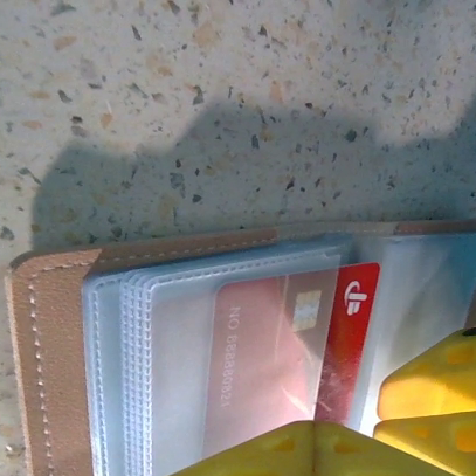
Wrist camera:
is the gripper right of the card holder at (45, 374)
Answer yes or no.
=> yes
How far does the camera sit from the card holder at (45, 374)? In millimeters, please. Roughly is fine. Digits only.
=> 89
